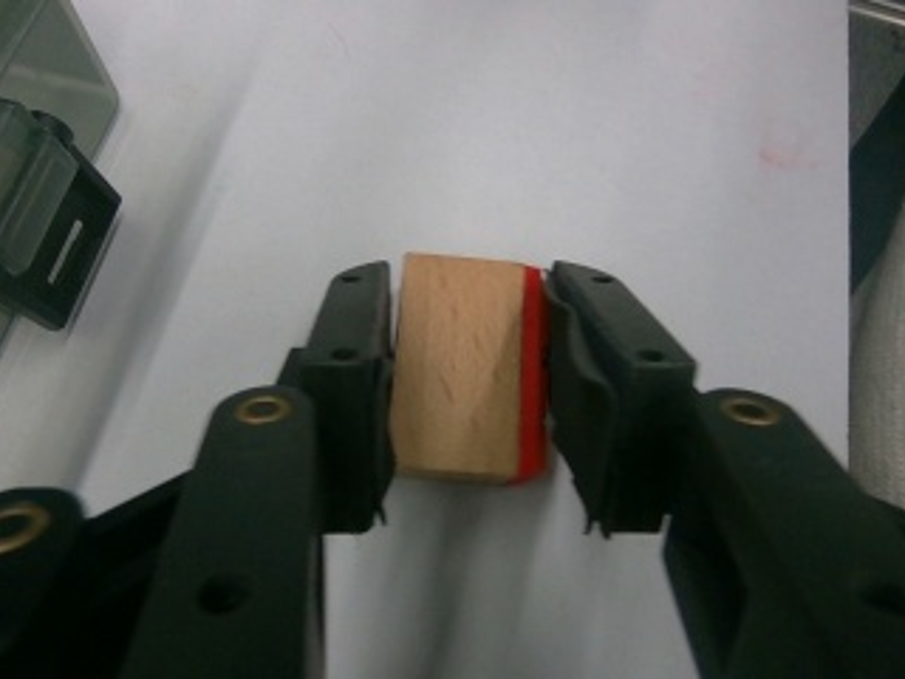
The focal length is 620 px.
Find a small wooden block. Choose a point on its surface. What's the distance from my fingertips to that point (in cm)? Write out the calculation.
Where the fingertips would meet: pixel (482, 350), depth ≈ 11.2 cm
Small wooden block: pixel (465, 417), depth ≈ 9.2 cm
Ahead = object depth − fingertip depth = 9.2 − 11.2 = -2.0 cm
Right of the fingertips ≈ -0.4 cm
Down from the fingertips ≈ 1.0 cm
Straight-line distance = √(ahead² + right² + down²) = √((-2.0)² + (-0.4)² + 1.0²) = 2.3 cm
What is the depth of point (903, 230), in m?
0.167
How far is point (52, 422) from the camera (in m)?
0.104
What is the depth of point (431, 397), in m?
0.092
